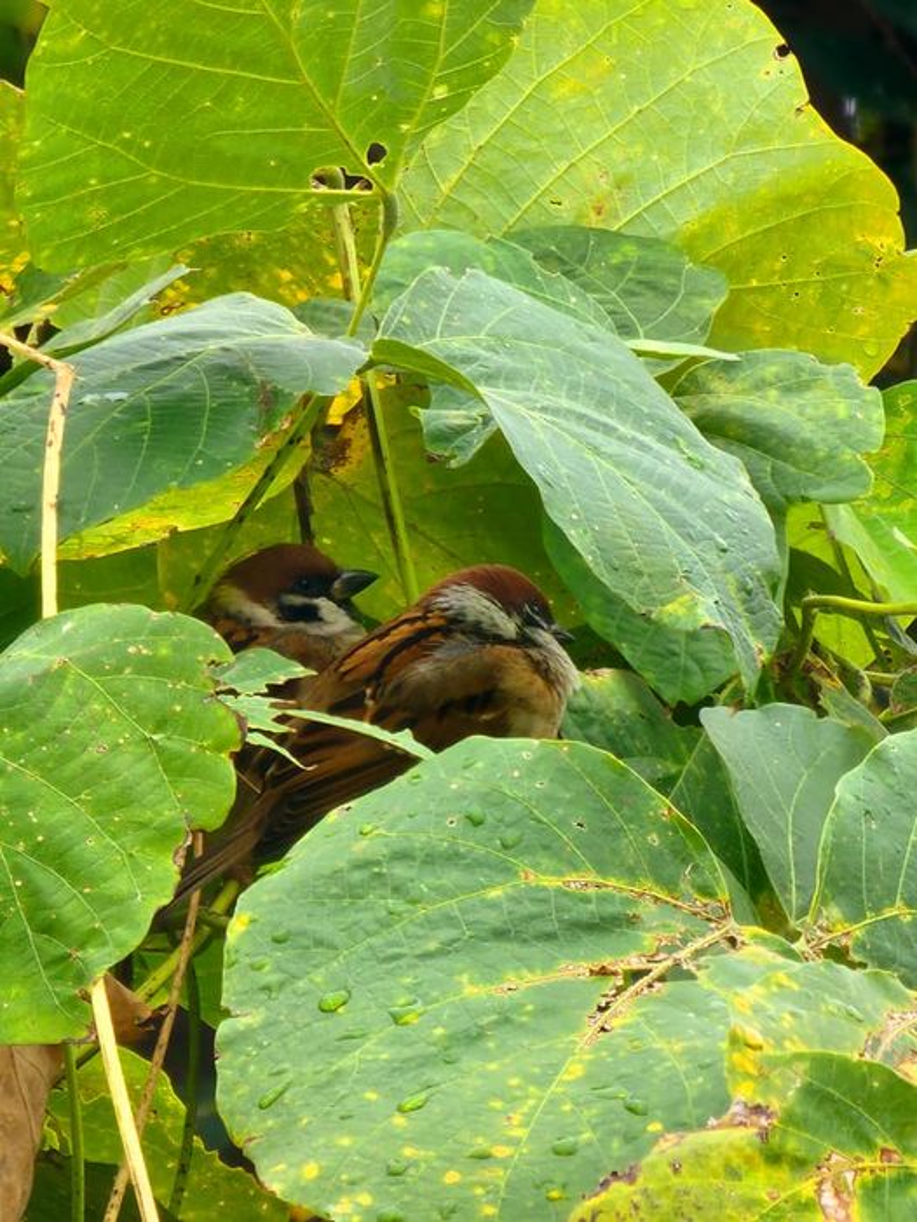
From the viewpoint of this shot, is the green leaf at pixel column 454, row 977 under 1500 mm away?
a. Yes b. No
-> a
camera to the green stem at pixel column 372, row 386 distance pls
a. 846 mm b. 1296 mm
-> a
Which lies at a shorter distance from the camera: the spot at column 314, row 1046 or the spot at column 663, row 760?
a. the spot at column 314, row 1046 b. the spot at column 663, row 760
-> a
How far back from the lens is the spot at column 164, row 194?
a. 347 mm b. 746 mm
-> b
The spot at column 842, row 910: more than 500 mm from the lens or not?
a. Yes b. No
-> a
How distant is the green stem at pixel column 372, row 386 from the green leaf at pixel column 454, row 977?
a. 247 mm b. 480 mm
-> a
